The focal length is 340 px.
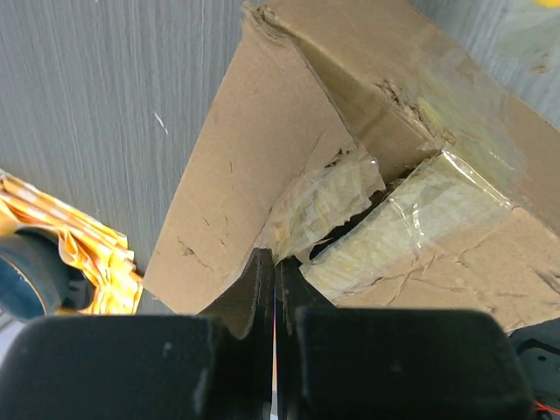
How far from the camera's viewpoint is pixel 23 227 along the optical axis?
0.463m

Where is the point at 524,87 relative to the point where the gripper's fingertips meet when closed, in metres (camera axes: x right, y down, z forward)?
(0.161, -0.099, 0.070)

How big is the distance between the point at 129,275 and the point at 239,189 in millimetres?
361

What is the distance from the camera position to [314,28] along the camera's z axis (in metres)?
0.121

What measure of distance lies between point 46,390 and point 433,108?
0.138m

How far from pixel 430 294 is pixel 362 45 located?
111 mm

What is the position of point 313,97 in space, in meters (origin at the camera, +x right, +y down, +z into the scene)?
(0.011, -0.038, 0.113)

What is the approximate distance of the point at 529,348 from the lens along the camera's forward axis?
1.026 ft

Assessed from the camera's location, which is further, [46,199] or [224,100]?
[46,199]

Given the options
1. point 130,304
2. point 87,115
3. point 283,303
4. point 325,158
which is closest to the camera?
point 283,303

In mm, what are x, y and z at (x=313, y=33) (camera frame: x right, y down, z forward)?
(11, -61, 118)

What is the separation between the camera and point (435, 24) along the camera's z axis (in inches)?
8.60

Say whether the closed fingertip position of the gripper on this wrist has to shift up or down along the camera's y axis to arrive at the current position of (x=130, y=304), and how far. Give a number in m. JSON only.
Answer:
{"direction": "down", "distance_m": 0.117}

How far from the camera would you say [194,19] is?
27.2 centimetres

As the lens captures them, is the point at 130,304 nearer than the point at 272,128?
No

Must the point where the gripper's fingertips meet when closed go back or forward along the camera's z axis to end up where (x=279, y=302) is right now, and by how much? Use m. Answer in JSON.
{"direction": "back", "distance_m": 0.061}

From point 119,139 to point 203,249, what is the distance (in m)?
0.224

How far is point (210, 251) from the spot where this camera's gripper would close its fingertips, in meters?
0.066

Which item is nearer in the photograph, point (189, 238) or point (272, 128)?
point (272, 128)

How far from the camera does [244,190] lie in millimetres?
156

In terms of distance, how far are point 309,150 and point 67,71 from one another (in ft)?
1.106

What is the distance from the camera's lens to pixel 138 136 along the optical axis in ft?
1.154

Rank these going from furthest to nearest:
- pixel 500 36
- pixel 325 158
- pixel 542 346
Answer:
pixel 542 346
pixel 500 36
pixel 325 158

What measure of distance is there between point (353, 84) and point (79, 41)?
318 millimetres

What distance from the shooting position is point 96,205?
1.418 ft

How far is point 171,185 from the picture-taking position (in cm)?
37.0

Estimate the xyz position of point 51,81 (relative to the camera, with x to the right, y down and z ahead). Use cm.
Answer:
(-24.1, -13.7, 35.6)
